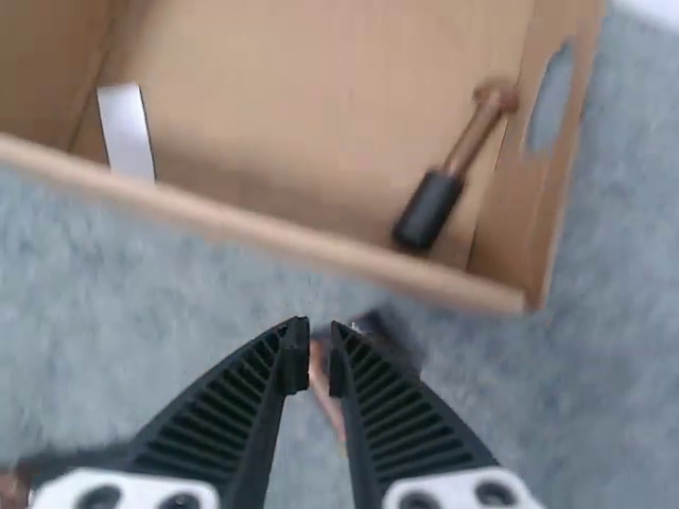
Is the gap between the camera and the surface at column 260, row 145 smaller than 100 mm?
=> no
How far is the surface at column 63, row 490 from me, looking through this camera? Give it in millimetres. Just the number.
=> 71
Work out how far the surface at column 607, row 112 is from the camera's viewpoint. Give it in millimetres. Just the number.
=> 234
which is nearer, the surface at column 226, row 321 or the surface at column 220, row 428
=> surface at column 220, row 428
